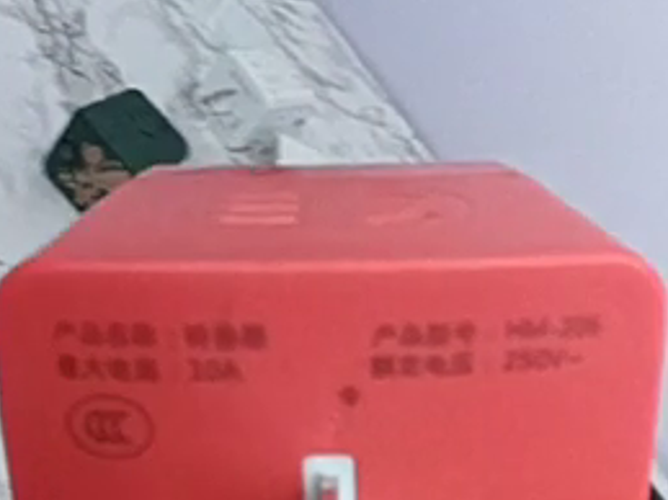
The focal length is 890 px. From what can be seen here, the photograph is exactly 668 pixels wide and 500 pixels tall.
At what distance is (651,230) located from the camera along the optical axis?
0.736 meters

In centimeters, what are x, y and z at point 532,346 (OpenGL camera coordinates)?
(1.7, -0.9, -7.6)

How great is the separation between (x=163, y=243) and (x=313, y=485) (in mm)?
26

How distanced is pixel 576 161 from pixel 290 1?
325 millimetres

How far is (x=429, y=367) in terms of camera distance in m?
0.076

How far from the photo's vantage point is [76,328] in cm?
7.5

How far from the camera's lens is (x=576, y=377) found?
0.253ft

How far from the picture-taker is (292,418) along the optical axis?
0.077 m

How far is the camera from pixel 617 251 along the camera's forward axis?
76mm

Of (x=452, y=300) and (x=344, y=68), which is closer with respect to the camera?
(x=452, y=300)

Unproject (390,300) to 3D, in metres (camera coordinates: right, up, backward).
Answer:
(0.005, -0.004, -0.075)

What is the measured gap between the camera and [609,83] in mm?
741

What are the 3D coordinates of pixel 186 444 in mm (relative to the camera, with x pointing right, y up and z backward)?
(-13, -17, -77)

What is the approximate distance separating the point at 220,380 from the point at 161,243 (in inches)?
0.55

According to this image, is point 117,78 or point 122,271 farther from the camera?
point 117,78

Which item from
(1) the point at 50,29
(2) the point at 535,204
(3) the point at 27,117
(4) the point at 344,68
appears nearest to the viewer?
(2) the point at 535,204

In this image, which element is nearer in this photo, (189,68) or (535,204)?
(535,204)

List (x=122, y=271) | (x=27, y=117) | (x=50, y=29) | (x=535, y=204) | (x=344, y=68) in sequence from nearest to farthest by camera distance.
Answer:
(x=122, y=271) < (x=535, y=204) < (x=27, y=117) < (x=50, y=29) < (x=344, y=68)

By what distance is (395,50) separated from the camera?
0.860 m

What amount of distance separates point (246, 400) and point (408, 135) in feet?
2.514

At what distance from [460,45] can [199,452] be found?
783mm

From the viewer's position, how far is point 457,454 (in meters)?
0.078
